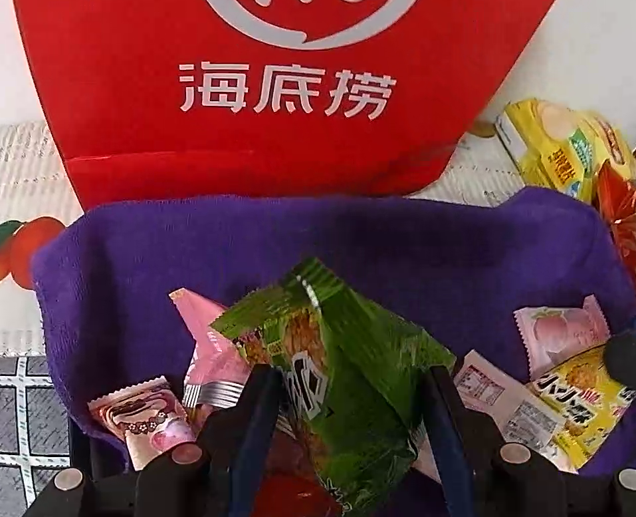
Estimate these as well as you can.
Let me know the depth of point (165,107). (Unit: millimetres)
Around 164 mm.

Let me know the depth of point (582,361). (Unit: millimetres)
Around 186 mm.

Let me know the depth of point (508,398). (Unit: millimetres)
Around 182 mm.

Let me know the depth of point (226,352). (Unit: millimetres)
Around 143 mm.

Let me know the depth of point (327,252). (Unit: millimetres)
Around 213 mm.

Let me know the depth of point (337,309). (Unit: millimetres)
Around 98 mm.

